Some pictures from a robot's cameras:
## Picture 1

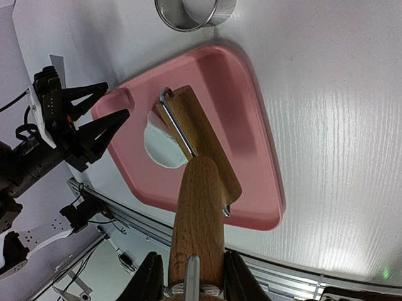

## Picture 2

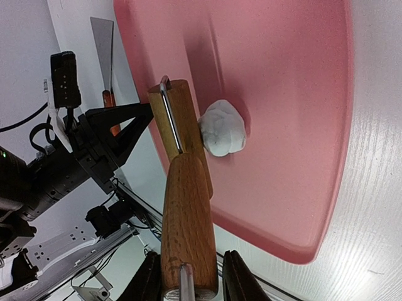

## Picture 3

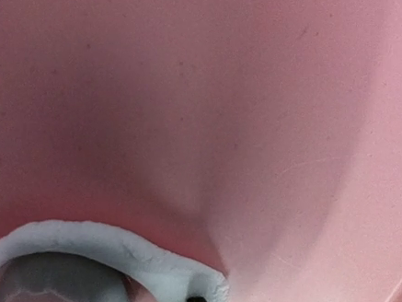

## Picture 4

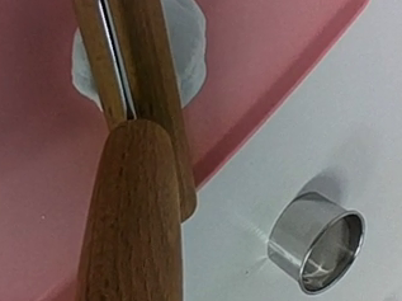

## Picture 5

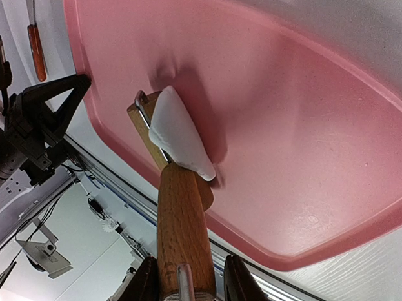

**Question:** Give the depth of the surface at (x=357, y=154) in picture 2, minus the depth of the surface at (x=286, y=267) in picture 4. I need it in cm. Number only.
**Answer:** -16.2

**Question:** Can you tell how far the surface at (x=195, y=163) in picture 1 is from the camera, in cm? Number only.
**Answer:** 14.0

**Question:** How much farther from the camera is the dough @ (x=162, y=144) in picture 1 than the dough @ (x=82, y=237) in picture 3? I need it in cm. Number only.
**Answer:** 20.1

